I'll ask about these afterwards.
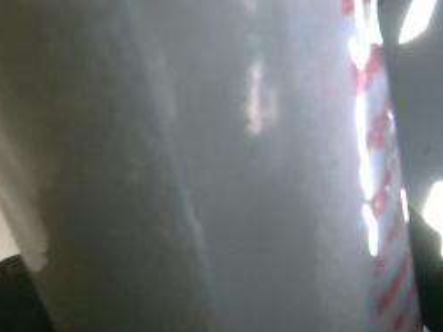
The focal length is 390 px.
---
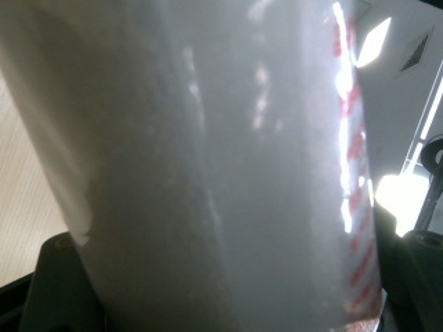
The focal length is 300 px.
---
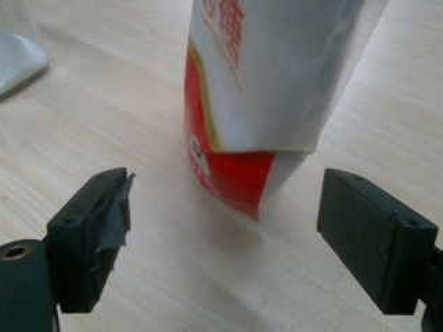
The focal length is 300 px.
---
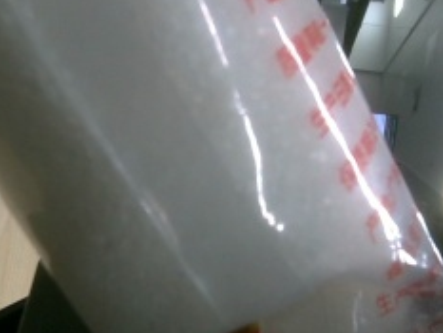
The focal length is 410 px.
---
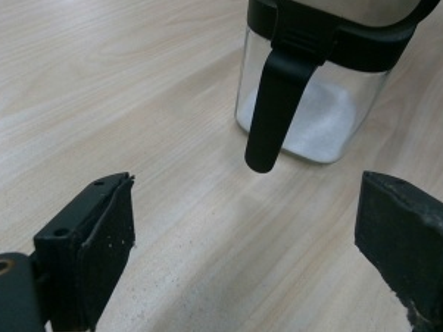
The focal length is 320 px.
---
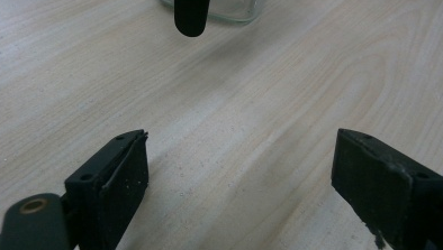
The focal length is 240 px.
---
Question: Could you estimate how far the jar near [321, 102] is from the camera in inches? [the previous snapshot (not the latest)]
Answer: Roughly 6 in

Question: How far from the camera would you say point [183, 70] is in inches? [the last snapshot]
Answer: Roughly 5 in

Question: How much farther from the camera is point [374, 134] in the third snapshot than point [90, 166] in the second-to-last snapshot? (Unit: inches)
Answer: 2 in

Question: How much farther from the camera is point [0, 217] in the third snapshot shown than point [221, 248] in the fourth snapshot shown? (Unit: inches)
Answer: 4 in

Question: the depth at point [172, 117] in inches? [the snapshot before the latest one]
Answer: Roughly 8 in

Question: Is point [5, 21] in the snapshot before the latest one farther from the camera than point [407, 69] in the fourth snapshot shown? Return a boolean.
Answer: False

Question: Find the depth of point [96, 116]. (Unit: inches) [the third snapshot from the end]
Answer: Roughly 2 in

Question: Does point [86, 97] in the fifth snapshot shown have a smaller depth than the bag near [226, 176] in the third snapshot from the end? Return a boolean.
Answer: False

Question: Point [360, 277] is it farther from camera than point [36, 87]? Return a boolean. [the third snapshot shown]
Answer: False

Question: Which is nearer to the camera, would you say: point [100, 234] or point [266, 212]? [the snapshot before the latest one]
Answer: Point [100, 234]

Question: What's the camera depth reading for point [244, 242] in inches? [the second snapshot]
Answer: Roughly 2 in

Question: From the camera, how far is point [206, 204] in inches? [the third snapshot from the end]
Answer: Roughly 2 in

